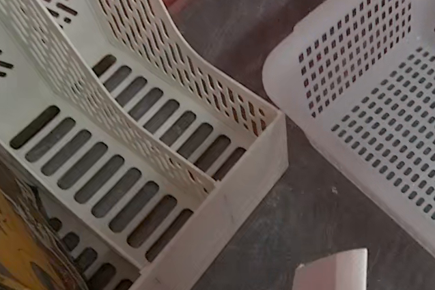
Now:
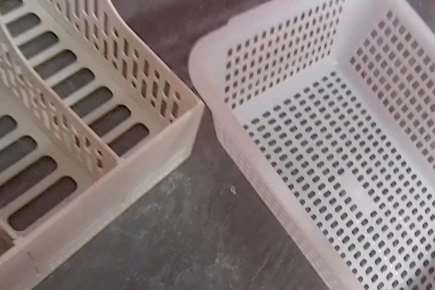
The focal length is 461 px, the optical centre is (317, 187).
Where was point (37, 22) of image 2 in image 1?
[144, 82]
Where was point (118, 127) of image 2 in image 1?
[222, 155]
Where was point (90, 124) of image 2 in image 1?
[195, 158]
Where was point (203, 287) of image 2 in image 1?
hidden
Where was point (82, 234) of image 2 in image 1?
[202, 257]
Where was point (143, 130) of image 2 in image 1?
[242, 153]
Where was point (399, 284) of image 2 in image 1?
out of view
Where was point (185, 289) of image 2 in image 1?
out of view
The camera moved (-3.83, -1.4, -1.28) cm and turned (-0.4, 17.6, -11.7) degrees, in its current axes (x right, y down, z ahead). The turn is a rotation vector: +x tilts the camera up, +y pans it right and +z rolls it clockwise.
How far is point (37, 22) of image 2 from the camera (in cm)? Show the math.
Same point in image 1: (144, 82)
Lens distortion: small, but non-square pixels can throw off triangulation
Depth ≈ 43.9 cm
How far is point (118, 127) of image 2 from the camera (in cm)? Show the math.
Same point in image 1: (222, 155)
Lens distortion: small
Without the rotation = (222, 155) rotated by (0.4, -17.6, 11.7) degrees = (70, 111)
Disparity in x = 70 - 118 = -48 px
Pixels from centre = 70 - 317 = -247 px
Depth = (focal length × move right - pixels from centre × move ahead) / disparity = (461 × (-3.83) - (-247) × (-1.28)) / (-48) = (-1765.63 - 316.16) / (-48) = -2081.79 / (-48) = 43.4 cm
